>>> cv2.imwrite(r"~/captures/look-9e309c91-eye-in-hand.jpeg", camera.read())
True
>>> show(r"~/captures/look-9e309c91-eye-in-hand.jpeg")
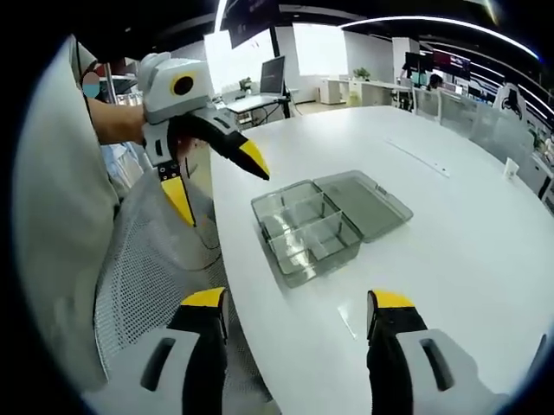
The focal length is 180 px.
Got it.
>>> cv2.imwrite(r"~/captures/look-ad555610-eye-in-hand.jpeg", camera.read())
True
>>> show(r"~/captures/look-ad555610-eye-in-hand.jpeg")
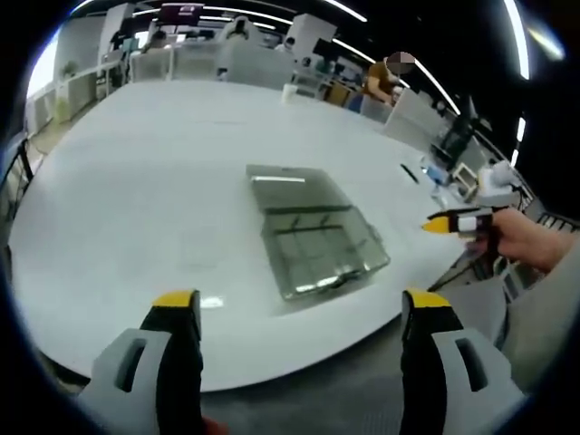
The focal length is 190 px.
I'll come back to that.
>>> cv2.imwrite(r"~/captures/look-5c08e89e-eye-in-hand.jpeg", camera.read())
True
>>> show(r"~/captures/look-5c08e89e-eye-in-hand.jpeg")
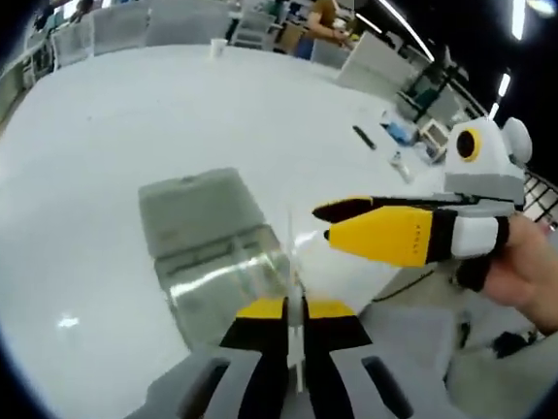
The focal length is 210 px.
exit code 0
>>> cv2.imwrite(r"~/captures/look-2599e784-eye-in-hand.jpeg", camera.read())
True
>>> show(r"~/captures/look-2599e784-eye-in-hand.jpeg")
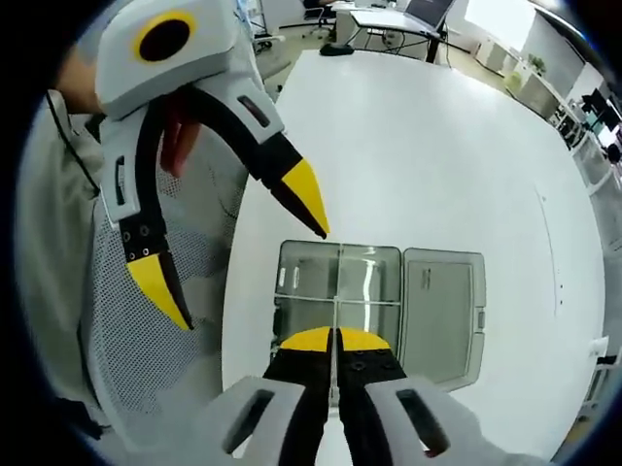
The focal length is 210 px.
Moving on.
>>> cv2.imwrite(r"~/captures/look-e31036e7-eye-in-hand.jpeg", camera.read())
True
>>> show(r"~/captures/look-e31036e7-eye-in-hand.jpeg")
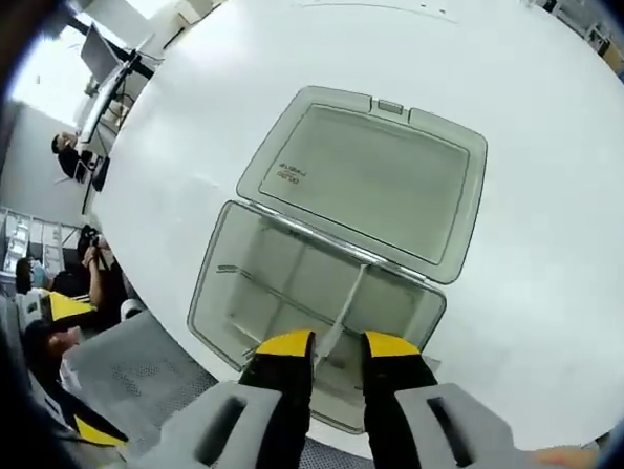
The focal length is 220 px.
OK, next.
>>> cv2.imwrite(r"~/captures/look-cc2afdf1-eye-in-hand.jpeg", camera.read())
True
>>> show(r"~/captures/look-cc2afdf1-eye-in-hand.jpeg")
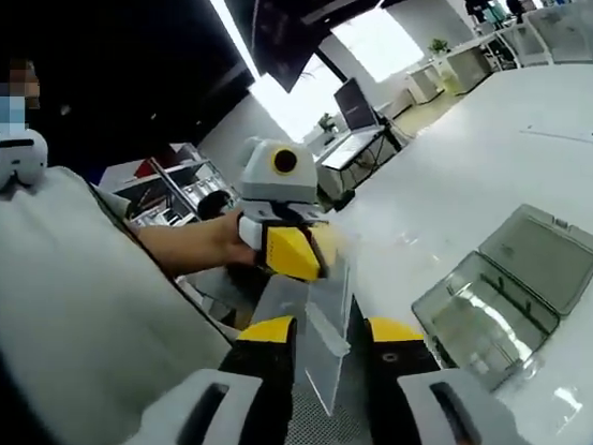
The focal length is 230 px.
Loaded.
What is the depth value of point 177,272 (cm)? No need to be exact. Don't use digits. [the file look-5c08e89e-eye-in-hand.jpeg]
twenty-five centimetres
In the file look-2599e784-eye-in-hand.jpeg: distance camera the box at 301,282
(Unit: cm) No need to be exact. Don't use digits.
twenty-three centimetres
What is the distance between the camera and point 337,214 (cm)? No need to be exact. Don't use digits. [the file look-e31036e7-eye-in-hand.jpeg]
fifteen centimetres
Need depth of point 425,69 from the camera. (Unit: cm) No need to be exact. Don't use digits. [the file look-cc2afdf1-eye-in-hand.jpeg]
three hundred fourteen centimetres
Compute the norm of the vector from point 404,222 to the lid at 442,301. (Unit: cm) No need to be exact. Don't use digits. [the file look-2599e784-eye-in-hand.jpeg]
eleven centimetres
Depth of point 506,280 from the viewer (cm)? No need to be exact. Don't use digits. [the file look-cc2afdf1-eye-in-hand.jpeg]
seventeen centimetres
